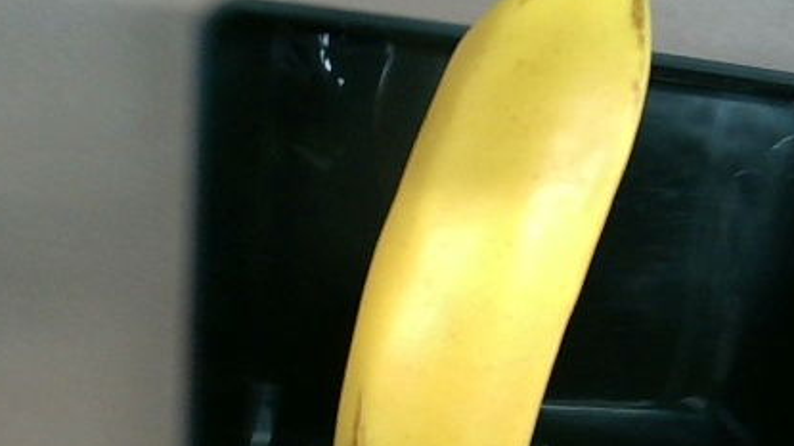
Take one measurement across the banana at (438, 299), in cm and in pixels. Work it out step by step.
Physical size ≈ 3.5 cm
Edge pixels: (365, 281), (564, 331)
Size in the image = sqrt((564 - 365)^2 + (331 - 281)^2) = 205 px
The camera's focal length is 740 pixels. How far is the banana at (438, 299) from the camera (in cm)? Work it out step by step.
Depth = focal length * physical size / size in the image = 740 * 3.5 / 205 = 12.6 cm
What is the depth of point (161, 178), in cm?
33.1
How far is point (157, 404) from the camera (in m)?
0.363
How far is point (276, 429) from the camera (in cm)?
37.4
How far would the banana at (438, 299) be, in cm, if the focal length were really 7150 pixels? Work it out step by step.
Depth = focal length * physical size / size in the image = 7150 * 3.5 / 205 = 122.1 cm
